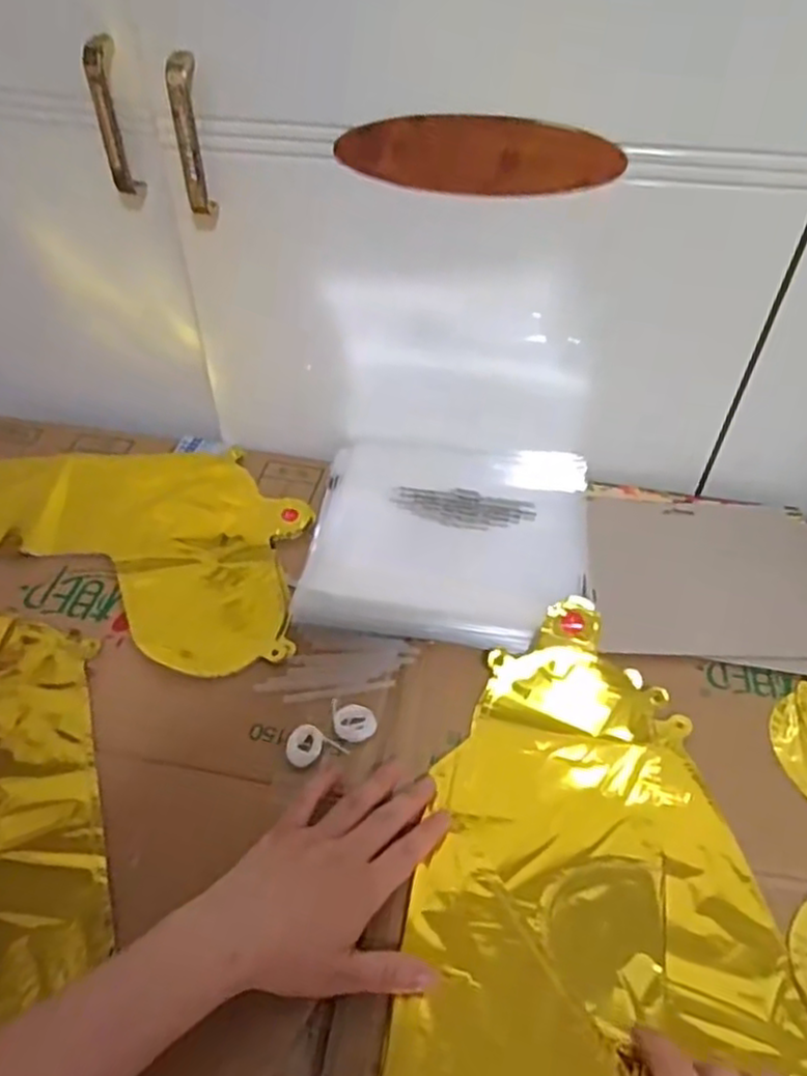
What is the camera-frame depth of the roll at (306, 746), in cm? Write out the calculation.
Edges: (304, 724), (304, 769)
Actual size parallel to the image plane ≈ 3.0 cm
Size in the image = 769 − 724 = 45 px
Focal length ≈ 730 px
Distance = focal length × actual size / size in the image = 730 × 3.0 / 45 = 48.7 cm
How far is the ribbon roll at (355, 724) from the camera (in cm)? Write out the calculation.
Edges: (332, 724), (377, 724)
Actual size parallel to the image plane ≈ 3.0 cm
Size in the image = 377 − 332 = 45 px
Distance = focal length × actual size / size in the image = 730 × 3.0 / 45 = 48.7 cm
